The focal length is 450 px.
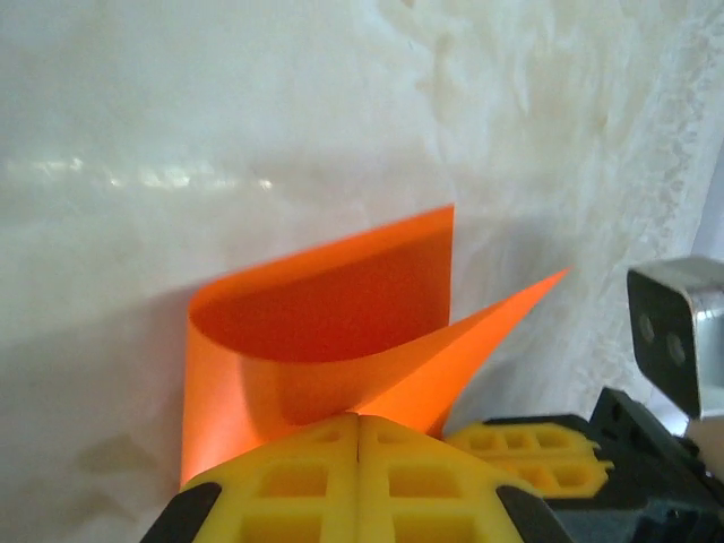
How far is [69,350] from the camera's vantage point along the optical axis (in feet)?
0.235

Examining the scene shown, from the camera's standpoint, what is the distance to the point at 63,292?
6.9 centimetres

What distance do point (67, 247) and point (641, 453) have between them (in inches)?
7.03

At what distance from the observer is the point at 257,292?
0.094 meters

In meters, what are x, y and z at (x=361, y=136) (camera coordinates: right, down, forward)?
(0.002, -0.033, 0.105)

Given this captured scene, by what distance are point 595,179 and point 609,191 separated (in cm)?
2.7

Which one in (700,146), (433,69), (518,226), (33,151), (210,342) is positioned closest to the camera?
(33,151)

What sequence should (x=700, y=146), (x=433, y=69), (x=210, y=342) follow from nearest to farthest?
(x=210, y=342) < (x=433, y=69) < (x=700, y=146)

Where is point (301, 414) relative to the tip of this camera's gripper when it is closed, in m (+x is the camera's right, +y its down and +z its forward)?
(-0.012, -0.004, 0.001)

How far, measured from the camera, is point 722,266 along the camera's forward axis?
13.5 cm

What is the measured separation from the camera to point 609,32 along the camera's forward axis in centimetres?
19.1

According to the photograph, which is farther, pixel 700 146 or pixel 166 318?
pixel 700 146

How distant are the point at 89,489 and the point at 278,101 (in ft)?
0.264

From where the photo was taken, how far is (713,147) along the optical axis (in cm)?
44.4

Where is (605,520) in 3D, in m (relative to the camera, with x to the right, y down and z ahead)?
(0.070, 0.069, 0.123)

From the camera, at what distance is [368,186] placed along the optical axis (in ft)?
0.363

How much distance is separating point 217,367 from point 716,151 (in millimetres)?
568

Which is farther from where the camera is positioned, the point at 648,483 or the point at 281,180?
the point at 648,483

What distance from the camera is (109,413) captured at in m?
0.079

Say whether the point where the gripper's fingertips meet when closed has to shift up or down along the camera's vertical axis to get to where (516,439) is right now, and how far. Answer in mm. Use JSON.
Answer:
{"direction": "down", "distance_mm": 27}

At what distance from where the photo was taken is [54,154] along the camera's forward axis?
6.4 cm

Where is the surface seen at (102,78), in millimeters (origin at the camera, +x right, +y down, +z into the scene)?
(-38, -29, 66)

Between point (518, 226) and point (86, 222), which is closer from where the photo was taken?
point (86, 222)

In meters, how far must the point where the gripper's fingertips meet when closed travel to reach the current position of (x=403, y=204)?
0.062

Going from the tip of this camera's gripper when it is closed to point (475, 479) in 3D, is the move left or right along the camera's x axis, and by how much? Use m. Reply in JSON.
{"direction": "right", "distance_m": 0.017}

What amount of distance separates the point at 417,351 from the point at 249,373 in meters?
0.046

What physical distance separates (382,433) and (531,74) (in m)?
0.134
